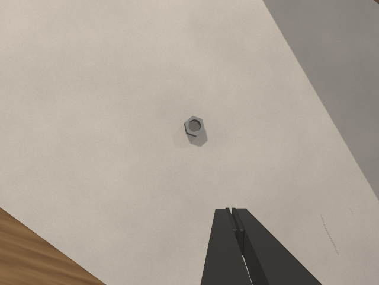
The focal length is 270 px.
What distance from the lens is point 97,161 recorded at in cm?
13.9

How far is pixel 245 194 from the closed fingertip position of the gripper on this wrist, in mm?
42

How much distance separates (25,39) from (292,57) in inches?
5.86

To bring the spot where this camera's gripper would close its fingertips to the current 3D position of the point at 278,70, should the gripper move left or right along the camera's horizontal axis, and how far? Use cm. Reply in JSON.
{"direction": "right", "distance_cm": 3.6}

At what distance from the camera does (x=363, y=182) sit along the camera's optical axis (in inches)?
6.16

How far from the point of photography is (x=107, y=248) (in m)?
0.14

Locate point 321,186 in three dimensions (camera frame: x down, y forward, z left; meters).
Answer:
(0.025, 0.153, -0.075)

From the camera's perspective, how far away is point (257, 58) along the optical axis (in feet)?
0.52

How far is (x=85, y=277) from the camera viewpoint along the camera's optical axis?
133 mm

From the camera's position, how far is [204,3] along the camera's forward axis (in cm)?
15.7

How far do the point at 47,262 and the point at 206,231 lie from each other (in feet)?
0.26

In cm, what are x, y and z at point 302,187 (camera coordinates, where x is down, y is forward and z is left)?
(2.5, 15.1, -6.4)

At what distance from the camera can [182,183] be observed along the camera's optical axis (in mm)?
143

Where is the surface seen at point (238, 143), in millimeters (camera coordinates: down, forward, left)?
(1, 150, -27)

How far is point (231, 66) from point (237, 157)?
5.2 cm

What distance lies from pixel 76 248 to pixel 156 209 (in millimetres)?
43

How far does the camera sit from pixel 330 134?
6.19 inches

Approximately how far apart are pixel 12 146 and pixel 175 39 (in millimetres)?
103

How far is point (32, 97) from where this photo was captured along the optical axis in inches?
5.46

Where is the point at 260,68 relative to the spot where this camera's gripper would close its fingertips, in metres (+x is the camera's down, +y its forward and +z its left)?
(-0.073, 0.049, -0.025)
